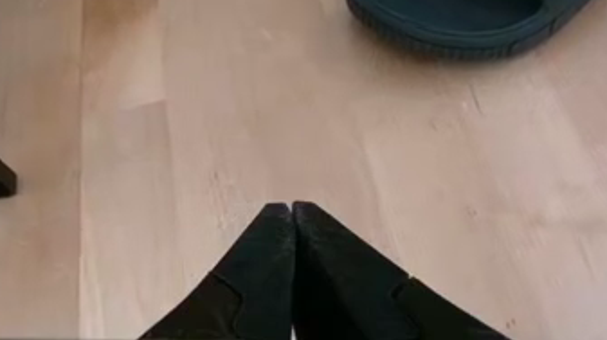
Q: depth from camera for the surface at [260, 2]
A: It's roughly 329 mm from the lens.
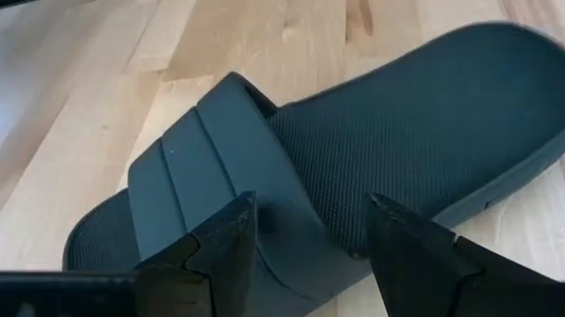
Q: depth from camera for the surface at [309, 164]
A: It's roughly 138 mm from the lens.
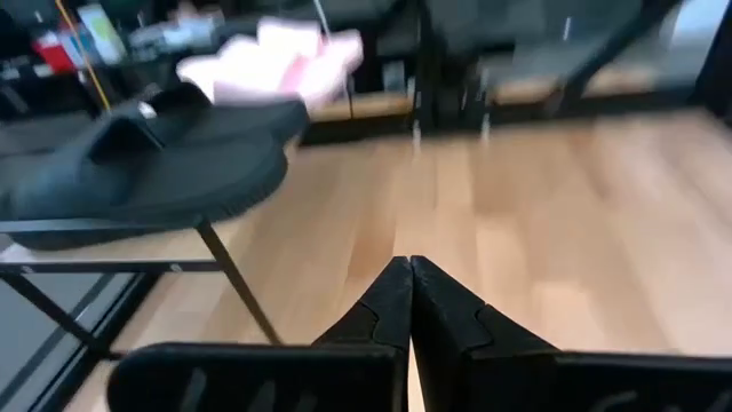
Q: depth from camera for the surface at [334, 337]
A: It's roughly 61 mm from the lens.
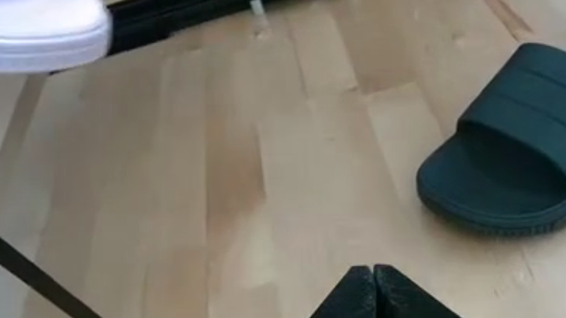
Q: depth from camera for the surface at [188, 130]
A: It's roughly 456 mm from the lens.
